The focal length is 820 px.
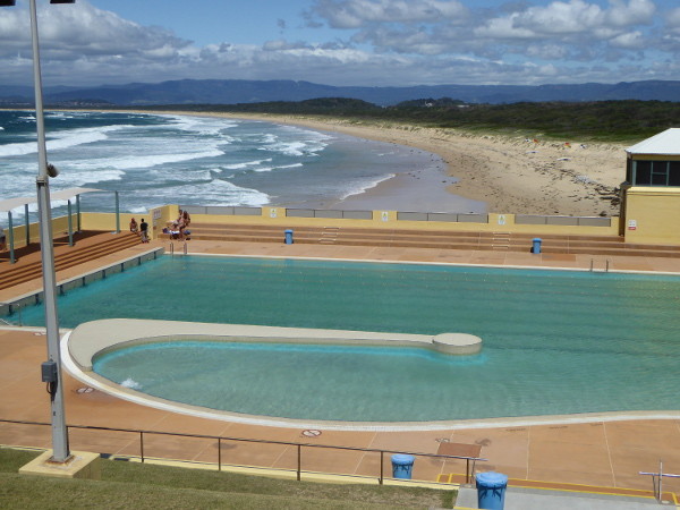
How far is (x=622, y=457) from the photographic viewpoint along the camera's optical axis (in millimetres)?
14938

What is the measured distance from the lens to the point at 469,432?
53.5 feet

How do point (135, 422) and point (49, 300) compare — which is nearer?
point (49, 300)

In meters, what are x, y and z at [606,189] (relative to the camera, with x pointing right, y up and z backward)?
(18.64, 4.55, -57.06)

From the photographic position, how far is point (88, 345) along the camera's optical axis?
21.6m

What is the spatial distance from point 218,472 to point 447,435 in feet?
16.9

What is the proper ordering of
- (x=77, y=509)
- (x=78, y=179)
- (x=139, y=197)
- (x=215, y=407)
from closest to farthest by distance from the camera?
1. (x=77, y=509)
2. (x=215, y=407)
3. (x=139, y=197)
4. (x=78, y=179)

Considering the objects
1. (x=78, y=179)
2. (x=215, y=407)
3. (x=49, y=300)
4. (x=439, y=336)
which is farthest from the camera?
(x=78, y=179)

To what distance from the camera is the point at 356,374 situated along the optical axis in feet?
67.0

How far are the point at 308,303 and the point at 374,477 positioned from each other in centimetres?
1456

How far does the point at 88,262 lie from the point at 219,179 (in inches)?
1499

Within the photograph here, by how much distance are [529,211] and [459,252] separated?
14.5 metres

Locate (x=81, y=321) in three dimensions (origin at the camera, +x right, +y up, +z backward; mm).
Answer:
(-7979, -2043, -25172)

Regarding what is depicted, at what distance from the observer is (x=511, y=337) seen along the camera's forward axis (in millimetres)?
23828

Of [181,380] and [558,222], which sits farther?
[558,222]

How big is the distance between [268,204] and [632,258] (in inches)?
1048

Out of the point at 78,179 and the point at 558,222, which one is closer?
the point at 558,222

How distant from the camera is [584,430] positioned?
1634 cm

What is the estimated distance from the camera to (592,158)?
79.9 meters

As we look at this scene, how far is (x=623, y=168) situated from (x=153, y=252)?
47.7 meters

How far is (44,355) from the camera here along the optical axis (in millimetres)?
20578

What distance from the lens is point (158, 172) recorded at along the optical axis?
251 ft

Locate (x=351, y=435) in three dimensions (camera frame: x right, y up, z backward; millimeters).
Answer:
(235, -3575, -16156)
